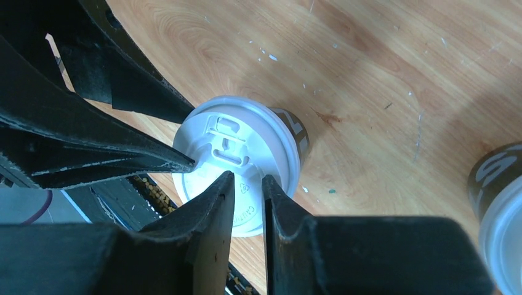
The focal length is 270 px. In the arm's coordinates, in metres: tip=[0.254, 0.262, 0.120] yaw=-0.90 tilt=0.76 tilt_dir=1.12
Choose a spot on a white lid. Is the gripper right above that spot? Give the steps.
White lid: at (501, 225)
Where the gripper would land: (250, 176)
Offset right in the image ≈ 0.119 m
Offset up in the image ≈ -0.010 m
Image right, in the arm's axes = (cos(yaw), sin(yaw)) = (cos(-0.90), sin(-0.90)) = (0.622, -0.783)
Image up, in the arm's axes = (-sin(yaw), cos(yaw)) = (0.783, 0.622)
Move = offset right · image right + offset up · image up = 0.119 · (0.622, -0.783) + (-0.010) · (0.783, 0.622) = (0.066, -0.099) m
Target = tip + move = (0.254, 0.262) + (0.066, -0.099) = (0.320, 0.163) m
Distance to move = √(0.066² + (-0.099)²) = 0.119 m
Lined up (within 0.02 m)? 0.119 ≥ 0.02, so no
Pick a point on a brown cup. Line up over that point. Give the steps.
Brown cup: at (497, 169)
Where the gripper would land: (250, 176)
Offset right in the image ≈ 0.131 m
Offset up in the image ≈ 0.004 m
Image right, in the arm's axes = (cos(yaw), sin(yaw)) = (cos(-0.90), sin(-0.90)) = (0.622, -0.783)
Image up, in the arm's axes = (-sin(yaw), cos(yaw)) = (0.783, 0.622)
Move = offset right · image right + offset up · image up = 0.131 · (0.622, -0.783) + 0.004 · (0.783, 0.622) = (0.085, -0.100) m
Target = tip + move = (0.254, 0.262) + (0.085, -0.100) = (0.339, 0.162) m
Distance to move = √(0.085² + (-0.100)²) = 0.131 m
Already lined up (within 0.02 m)? 0.131 ≥ 0.02, so no
